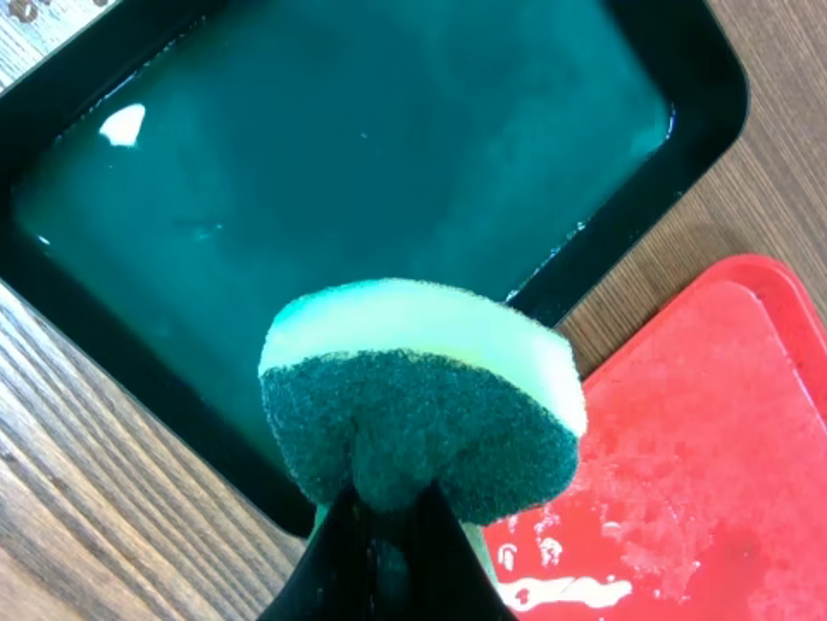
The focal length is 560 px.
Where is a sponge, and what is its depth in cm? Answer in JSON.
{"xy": [421, 385], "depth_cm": 7.6}
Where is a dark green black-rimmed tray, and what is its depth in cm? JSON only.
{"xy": [671, 28], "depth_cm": 24.4}
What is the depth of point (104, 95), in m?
0.206
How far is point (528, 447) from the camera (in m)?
0.084
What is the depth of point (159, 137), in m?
0.214
